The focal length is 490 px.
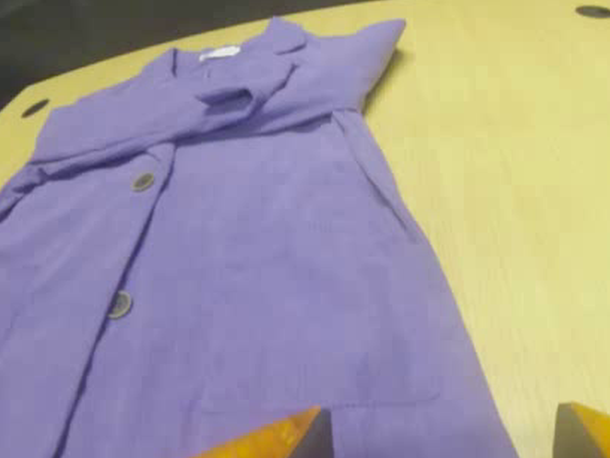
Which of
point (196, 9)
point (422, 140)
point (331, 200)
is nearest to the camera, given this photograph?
point (331, 200)

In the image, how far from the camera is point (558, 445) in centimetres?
12.6

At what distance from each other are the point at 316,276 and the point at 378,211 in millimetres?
60

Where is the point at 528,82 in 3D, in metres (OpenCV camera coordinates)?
(0.186, -0.144, 0.362)

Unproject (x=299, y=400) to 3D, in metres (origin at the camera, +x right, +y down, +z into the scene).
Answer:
(-0.006, 0.087, 0.205)

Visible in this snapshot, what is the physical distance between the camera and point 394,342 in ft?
0.704

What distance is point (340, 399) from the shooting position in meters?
0.200

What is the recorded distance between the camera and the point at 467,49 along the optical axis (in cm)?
43.7

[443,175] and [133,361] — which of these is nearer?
[133,361]

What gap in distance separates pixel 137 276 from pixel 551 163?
0.918 ft

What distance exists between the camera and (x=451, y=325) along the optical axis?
213 mm

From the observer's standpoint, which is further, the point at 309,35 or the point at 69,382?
the point at 309,35

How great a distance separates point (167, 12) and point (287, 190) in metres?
0.569

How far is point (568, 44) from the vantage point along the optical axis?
15.97 inches

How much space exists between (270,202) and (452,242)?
0.121 meters

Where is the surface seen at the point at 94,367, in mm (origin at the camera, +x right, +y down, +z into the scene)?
(-126, 88, 248)

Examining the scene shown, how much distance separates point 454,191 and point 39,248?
0.317m

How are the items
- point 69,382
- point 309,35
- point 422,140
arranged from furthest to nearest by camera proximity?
point 309,35 → point 422,140 → point 69,382

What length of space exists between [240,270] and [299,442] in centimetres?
15.7

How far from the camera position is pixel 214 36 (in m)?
0.682

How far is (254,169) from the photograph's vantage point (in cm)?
34.5

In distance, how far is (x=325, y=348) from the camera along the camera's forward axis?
22.2 cm

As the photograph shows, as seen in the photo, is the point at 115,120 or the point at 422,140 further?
the point at 115,120
